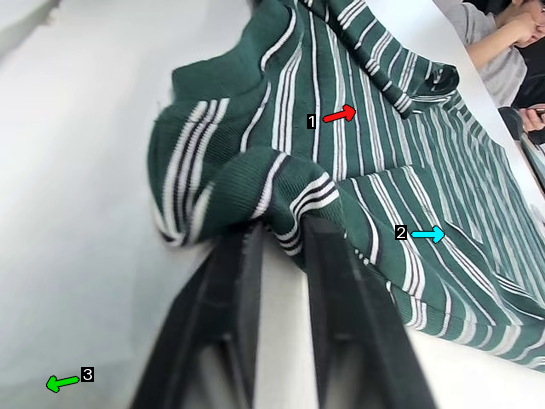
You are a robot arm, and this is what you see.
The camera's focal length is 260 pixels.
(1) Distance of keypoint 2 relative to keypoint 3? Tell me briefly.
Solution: My estimate is 8.8 inches.
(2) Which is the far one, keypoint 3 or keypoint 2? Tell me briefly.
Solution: The farther one is keypoint 2.
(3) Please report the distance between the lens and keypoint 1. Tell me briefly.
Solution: I'd say 7.5 inches.
